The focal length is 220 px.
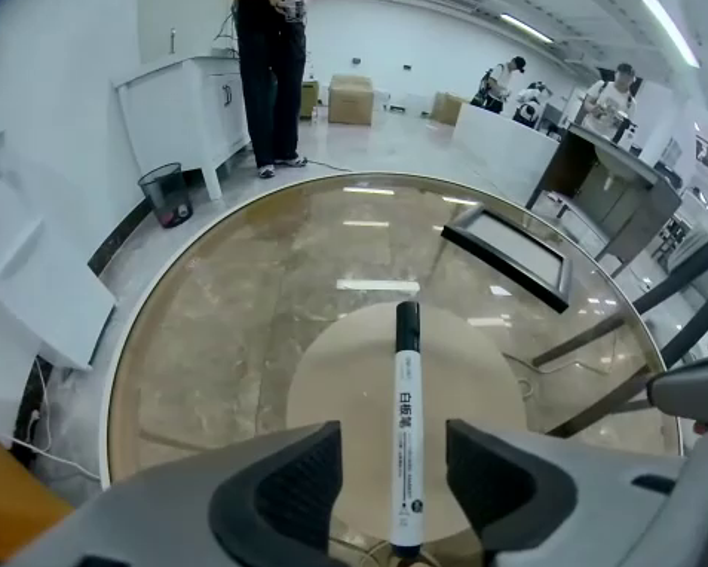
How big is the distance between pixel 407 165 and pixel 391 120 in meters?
2.36

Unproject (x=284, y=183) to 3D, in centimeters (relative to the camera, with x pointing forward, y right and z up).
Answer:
(137.1, -44.1, 62.5)

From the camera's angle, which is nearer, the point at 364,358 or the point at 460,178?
the point at 364,358

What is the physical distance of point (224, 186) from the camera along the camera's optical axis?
136.0 cm

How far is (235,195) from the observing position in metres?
1.27

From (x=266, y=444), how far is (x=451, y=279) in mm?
460

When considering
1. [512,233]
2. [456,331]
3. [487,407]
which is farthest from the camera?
[456,331]

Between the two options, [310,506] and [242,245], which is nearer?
[310,506]

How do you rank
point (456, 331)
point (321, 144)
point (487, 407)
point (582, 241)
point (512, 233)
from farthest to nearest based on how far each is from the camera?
point (321, 144)
point (582, 241)
point (456, 331)
point (487, 407)
point (512, 233)

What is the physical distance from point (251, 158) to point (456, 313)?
198.5cm

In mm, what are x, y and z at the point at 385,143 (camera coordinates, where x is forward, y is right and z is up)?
(2217, 284, 1499)

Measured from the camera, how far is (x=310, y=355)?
0.40 m

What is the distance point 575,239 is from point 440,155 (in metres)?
1.56

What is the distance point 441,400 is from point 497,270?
0.27 m

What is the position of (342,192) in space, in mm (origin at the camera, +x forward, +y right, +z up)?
(329, -20, 135)

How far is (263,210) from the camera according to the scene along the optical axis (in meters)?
0.27

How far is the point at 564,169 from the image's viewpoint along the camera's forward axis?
1173 mm

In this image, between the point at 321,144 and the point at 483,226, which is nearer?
the point at 483,226

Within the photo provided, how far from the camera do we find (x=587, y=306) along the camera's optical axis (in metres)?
0.25

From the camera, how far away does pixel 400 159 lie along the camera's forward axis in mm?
1853

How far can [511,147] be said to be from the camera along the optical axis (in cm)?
189.0

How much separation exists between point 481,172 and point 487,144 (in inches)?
27.78

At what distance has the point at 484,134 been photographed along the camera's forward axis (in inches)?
88.74
